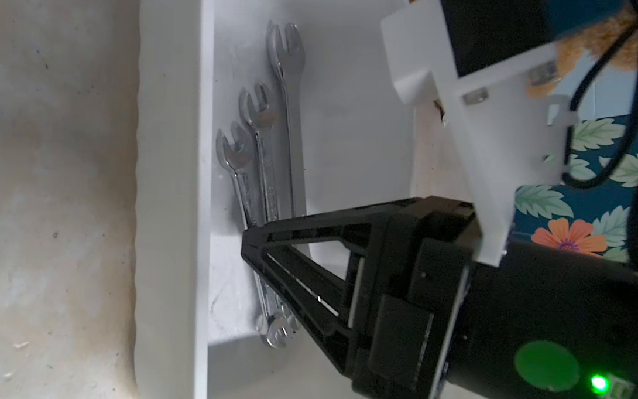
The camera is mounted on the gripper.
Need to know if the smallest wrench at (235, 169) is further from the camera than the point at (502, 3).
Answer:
Yep.
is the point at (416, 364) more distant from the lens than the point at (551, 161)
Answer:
Nope.
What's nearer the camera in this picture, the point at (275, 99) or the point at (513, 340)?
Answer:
The point at (513, 340).
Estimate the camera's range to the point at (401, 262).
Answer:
13.8 cm.
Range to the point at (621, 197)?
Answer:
69.7 cm.
